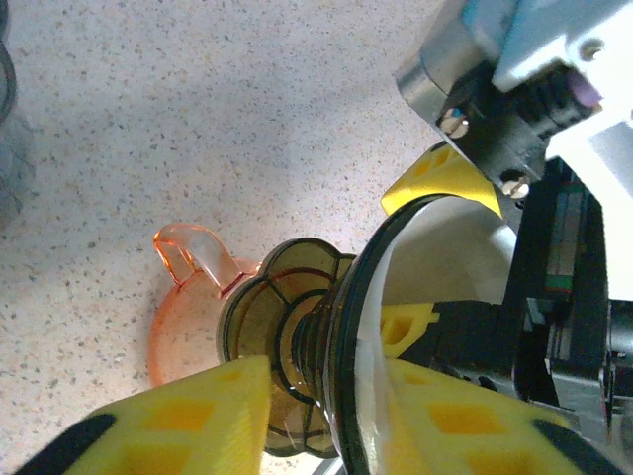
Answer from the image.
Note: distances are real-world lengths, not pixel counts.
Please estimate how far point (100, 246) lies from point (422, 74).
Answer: 19.6 centimeters
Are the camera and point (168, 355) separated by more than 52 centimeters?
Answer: no
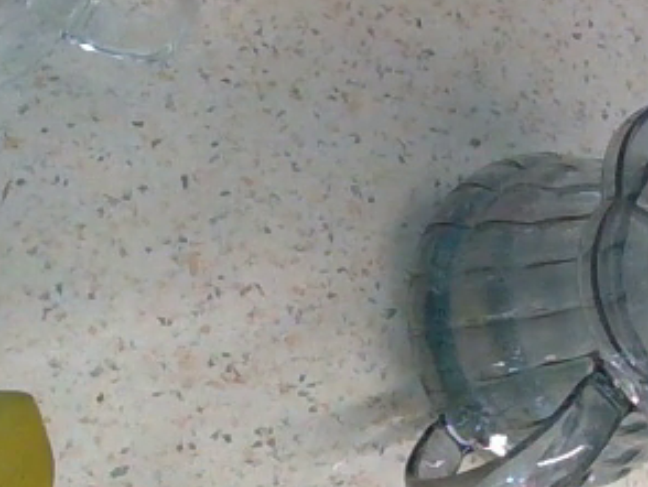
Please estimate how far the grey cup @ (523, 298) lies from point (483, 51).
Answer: 11.9 centimeters
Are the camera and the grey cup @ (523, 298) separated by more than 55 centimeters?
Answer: no
